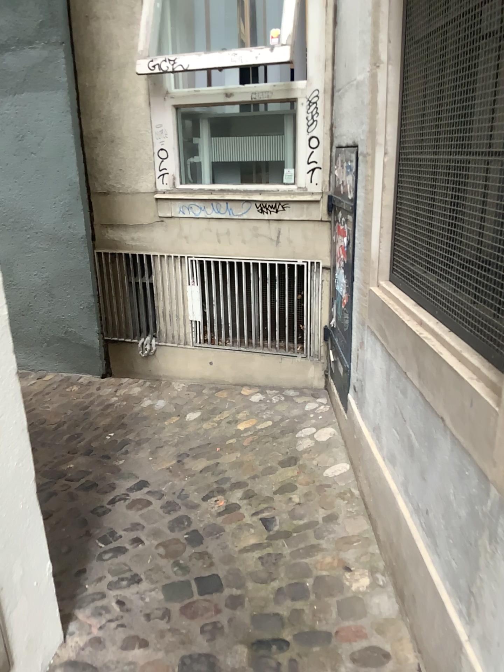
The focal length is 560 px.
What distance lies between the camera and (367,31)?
6.78 feet

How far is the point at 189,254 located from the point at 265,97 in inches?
39.9

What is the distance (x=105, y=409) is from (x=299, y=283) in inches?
56.5

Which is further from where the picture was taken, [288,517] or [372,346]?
[288,517]

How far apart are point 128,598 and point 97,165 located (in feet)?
8.48

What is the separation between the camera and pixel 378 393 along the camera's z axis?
2.12 m

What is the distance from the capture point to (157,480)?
2652mm

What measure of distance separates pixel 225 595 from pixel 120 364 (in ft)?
7.38

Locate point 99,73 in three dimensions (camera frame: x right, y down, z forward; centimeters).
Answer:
(-90, -152, 331)

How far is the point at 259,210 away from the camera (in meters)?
3.20

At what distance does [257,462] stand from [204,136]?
6.79 ft

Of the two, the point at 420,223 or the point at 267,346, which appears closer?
the point at 420,223

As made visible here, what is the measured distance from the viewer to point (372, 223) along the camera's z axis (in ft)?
6.95

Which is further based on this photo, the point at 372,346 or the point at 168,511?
the point at 168,511

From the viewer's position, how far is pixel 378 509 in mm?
2094

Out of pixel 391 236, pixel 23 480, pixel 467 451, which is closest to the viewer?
pixel 467 451

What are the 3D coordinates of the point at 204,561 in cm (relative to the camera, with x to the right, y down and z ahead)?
(-17, 88, 210)

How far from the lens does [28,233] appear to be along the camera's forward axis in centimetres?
386

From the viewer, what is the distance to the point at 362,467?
2.35 meters

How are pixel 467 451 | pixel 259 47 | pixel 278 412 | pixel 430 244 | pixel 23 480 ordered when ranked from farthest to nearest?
pixel 259 47 → pixel 278 412 → pixel 430 244 → pixel 23 480 → pixel 467 451

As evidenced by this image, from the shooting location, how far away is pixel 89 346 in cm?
392

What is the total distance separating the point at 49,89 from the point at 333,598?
10.5 ft

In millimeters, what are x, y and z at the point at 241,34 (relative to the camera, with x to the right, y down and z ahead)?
(-58, -1819, 3443)
